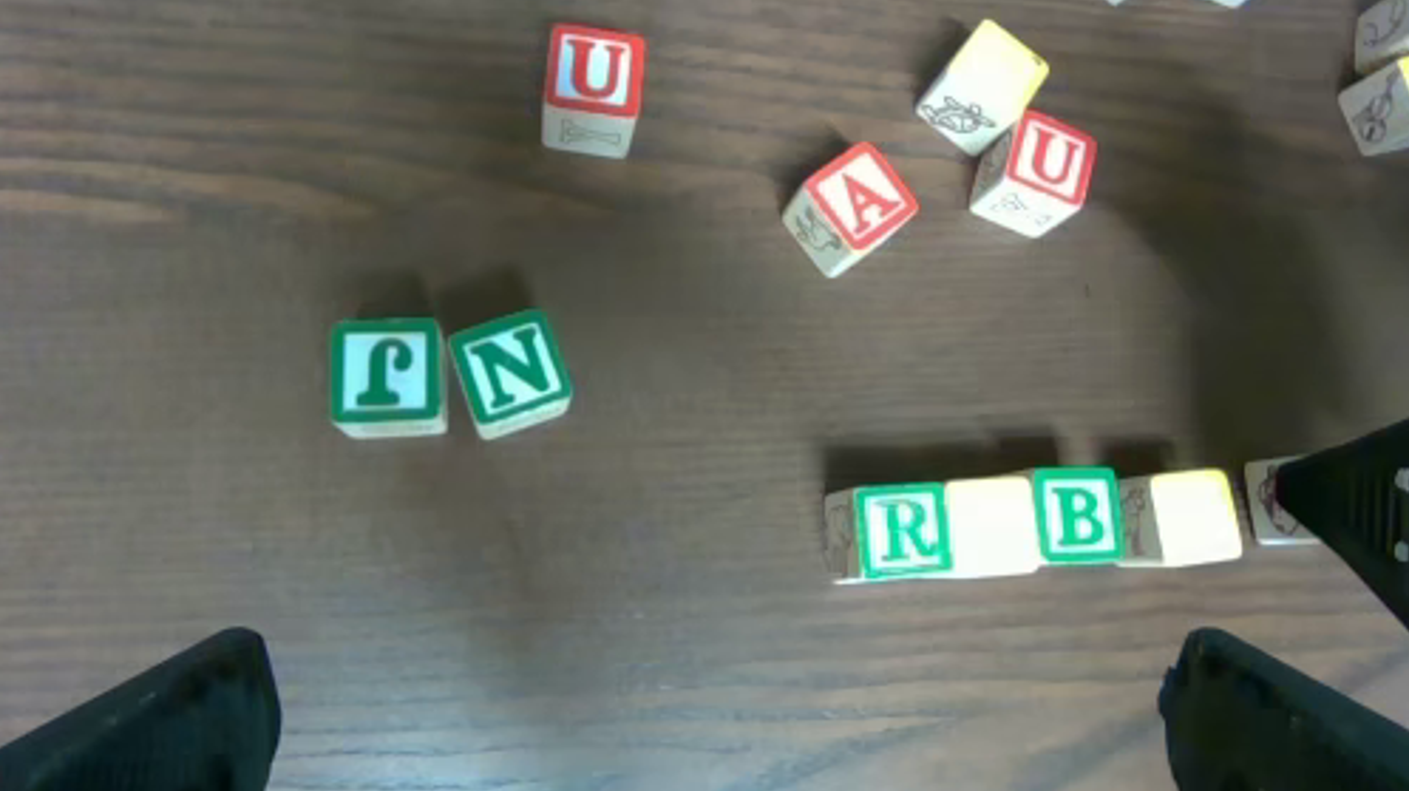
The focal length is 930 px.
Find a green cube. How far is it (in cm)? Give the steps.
Location: (386, 372)
Endpoints: (331, 381), (444, 375)
Size in pixels = √((444 - 331)² + (381 - 375)²) = 113 px
True size ≈ 3.1 cm
Distance = focal length × true size / size in pixels = 930 × 3.1 / 113 = 25.5 cm
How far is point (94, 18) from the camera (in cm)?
29.6
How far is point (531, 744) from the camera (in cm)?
27.5
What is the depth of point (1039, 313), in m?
0.342
